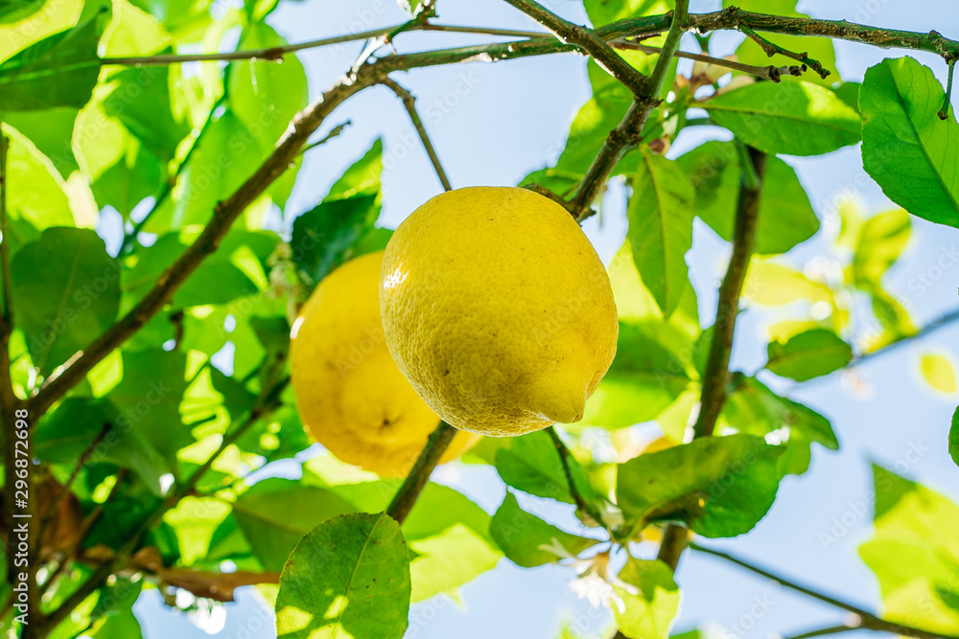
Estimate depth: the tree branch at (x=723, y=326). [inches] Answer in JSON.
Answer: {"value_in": 18.3}
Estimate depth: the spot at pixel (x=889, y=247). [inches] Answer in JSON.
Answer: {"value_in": 24.5}
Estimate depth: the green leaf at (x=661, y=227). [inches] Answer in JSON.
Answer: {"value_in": 15.7}
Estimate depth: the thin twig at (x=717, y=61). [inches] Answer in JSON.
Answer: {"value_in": 12.4}
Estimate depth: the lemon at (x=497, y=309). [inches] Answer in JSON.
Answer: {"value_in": 12.0}
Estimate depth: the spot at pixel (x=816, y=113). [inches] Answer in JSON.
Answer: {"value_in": 14.9}
